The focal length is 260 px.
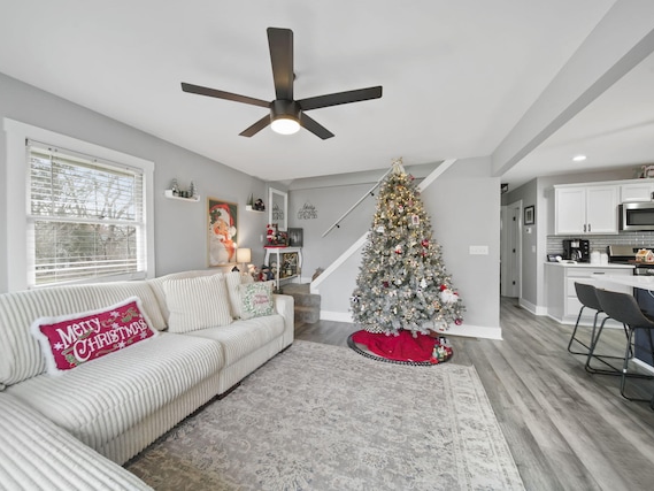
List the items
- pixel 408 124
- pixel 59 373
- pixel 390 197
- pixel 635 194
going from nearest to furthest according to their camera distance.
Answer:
1. pixel 59 373
2. pixel 408 124
3. pixel 390 197
4. pixel 635 194

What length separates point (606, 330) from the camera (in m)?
3.89

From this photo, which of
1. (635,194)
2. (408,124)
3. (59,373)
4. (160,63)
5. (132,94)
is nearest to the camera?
(59,373)

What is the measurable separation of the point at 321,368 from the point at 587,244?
470cm

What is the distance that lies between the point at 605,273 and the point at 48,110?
6.69 m

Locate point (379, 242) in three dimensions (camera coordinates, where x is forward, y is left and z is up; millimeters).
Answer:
(3255, -625, 41)

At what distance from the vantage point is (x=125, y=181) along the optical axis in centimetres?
259

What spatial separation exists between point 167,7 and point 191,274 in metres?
2.31

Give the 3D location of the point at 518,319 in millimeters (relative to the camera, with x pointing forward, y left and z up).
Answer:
(4412, -3027, -1173)

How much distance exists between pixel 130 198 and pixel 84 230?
539mm

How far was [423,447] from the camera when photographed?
5.38 feet

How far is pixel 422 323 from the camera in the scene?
3.14 meters

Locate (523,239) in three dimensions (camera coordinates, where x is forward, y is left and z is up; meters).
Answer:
(5.33, -3.74, 0.11)

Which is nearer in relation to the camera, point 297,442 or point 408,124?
point 297,442

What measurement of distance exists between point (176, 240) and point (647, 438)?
428 centimetres

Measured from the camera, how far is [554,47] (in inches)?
65.4

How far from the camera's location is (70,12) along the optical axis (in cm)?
129

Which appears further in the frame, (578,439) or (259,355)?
(259,355)

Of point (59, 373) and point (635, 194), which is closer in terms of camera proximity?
point (59, 373)

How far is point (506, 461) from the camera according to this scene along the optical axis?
61.7 inches

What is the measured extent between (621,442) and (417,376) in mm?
1241

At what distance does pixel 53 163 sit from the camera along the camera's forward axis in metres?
2.04

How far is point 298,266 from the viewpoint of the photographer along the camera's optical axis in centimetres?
547
